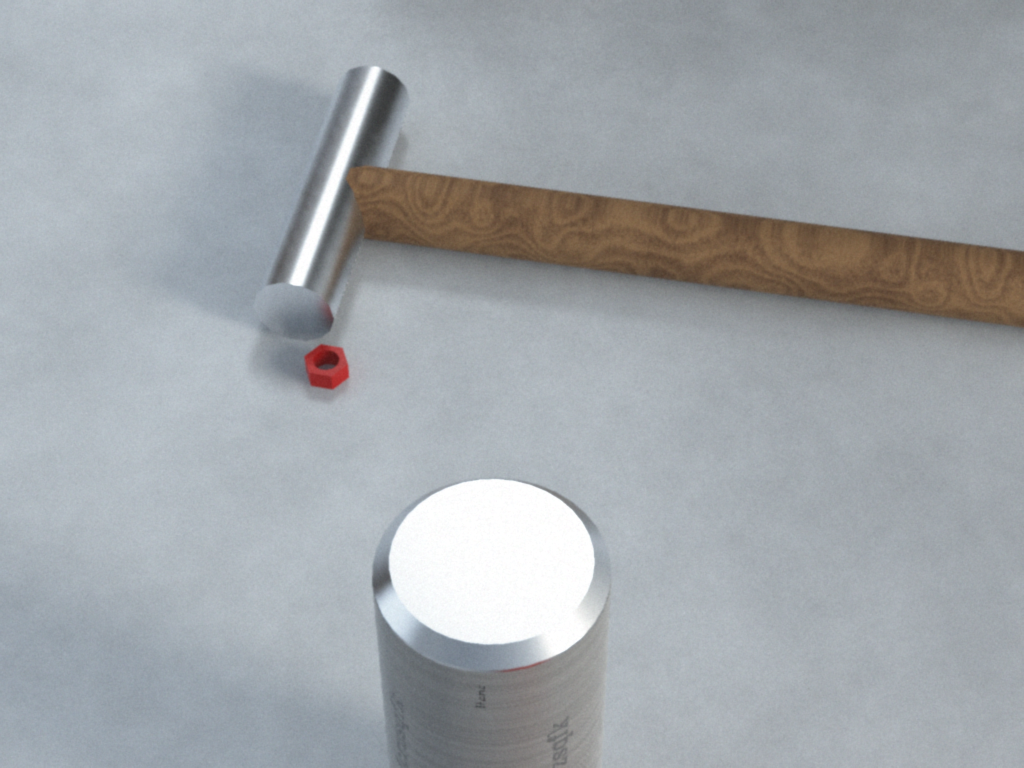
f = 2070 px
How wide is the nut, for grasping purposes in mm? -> About 13 millimetres
